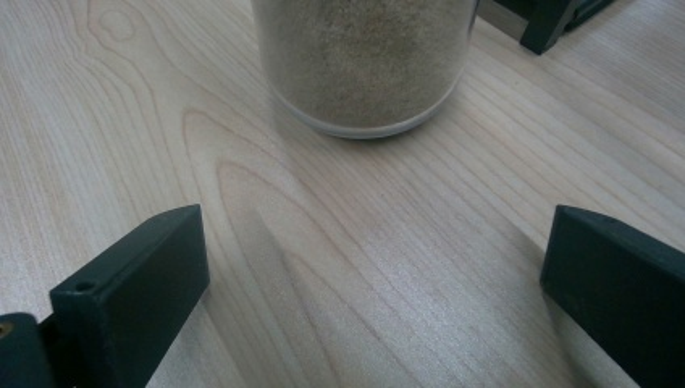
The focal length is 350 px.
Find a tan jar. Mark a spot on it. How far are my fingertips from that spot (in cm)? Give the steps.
Where the fingertips would meet: at (369, 214), depth ≈ 11.2 cm
Tan jar: at (364, 55), depth ≈ 10.8 cm
Forward = object depth − fingertip depth = 10.8 − 11.2 = -0.4 cm
Right of the fingertips ≈ -0.2 cm
Down from the fingertips ≈ -4.9 cm
Straight-line distance = √(forward² + right² + down²) = √((-0.4)² + (-0.2)² + (-4.9)²) = 4.9 cm
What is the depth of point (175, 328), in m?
0.080
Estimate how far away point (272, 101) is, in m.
0.156
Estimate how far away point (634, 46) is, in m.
0.162
